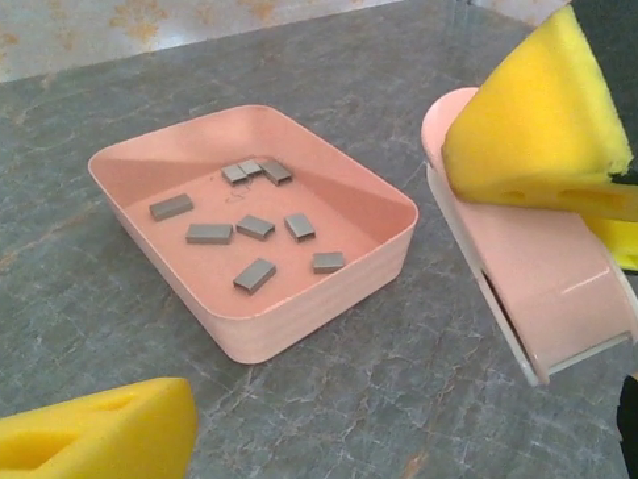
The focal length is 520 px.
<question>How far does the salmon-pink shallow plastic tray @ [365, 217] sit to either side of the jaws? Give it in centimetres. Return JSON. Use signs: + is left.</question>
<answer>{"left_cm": 2.4}</answer>
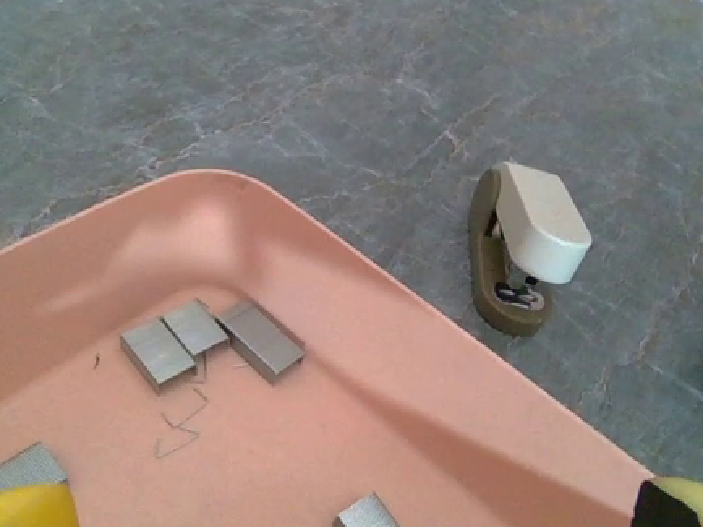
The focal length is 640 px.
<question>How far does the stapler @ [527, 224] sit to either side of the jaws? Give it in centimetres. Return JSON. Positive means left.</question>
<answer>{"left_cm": -5.5}</answer>
